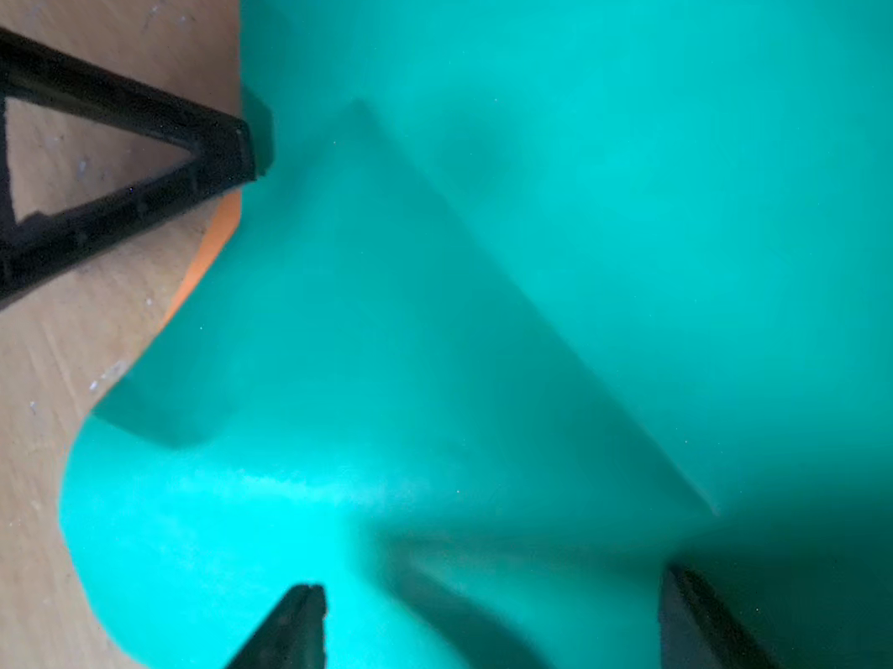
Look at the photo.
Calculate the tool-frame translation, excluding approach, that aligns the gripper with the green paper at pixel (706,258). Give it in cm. The gripper should go 4.1 cm to the right and 4.6 cm up.
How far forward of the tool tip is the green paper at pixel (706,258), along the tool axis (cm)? 3.3 cm from the fingertips.
